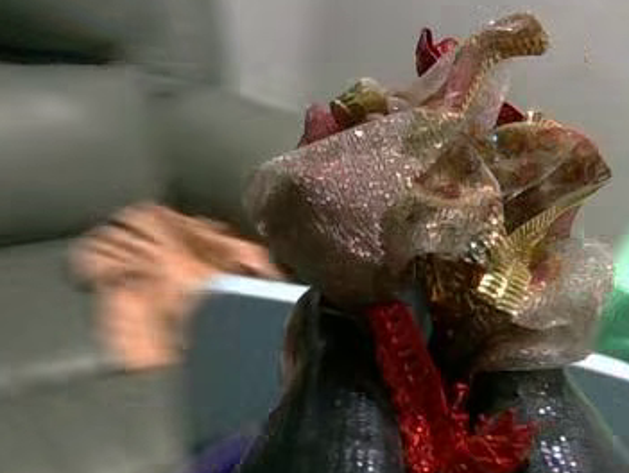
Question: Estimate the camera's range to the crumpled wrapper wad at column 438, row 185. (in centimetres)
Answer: It's about 7.1 centimetres away.

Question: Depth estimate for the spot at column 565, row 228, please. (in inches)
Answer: 3.1 inches from the camera.

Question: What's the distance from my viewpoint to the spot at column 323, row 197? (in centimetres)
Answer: Roughly 7.2 centimetres.

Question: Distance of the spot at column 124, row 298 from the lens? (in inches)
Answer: 33.8 inches, roughly.

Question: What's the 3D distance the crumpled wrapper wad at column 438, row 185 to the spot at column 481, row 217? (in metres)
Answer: Close to 0.005 metres.

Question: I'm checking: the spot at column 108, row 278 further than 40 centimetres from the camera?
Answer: Yes.

